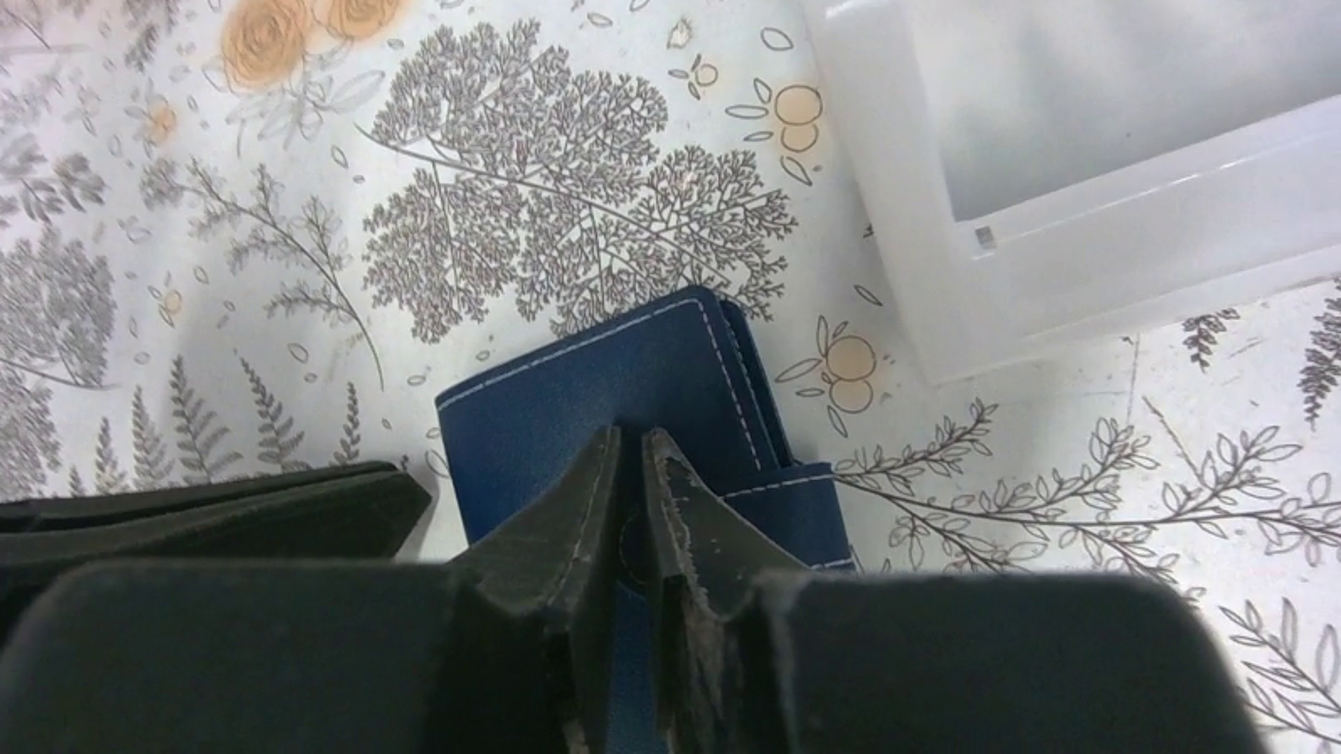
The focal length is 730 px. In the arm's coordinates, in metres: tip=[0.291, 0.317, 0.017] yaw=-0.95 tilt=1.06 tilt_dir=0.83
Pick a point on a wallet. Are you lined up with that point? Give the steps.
Wallet: pixel (660, 371)
Spot straight below the gripper: (635, 448)
Offset right in the image ≈ 0.005 m
Offset up in the image ≈ 0.016 m
Image right, in the arm's axes = (cos(yaw), sin(yaw)) = (cos(-0.95), sin(-0.95)) = (0.582, -0.813)
Image up, in the arm's axes = (-sin(yaw), cos(yaw)) = (0.813, 0.582)
Move = offset right × image right + offset up × image up = 0.005 × (0.582, -0.813) + 0.016 × (0.813, 0.582) = (0.016, 0.005) m
Target = tip + move = (0.291, 0.317) + (0.016, 0.005) = (0.307, 0.322) m
Length of the move = √(0.016² + 0.005²) = 0.017 m
Lined up (within 0.02 m)? 0.017 < 0.02, so yes
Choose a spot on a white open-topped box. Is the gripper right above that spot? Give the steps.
White open-topped box: pixel (1086, 90)
Spot straight below the gripper: (635, 448)
Offset right in the image ≈ 0.091 m
Offset up in the image ≈ 0.070 m
Image right, in the arm's axes = (cos(yaw), sin(yaw)) = (cos(-0.95), sin(-0.95)) = (0.582, -0.813)
Image up, in the arm's axes = (-sin(yaw), cos(yaw)) = (0.813, 0.582)
Move = offset right × image right + offset up × image up = 0.091 × (0.582, -0.813) + 0.070 × (0.813, 0.582) = (0.110, -0.033) m
Target = tip + move = (0.291, 0.317) + (0.110, -0.033) = (0.401, 0.284) m
Length of the move = √(0.110² + (-0.033)²) = 0.115 m
Lined up (within 0.02 m)? 0.115 ≥ 0.02, so no
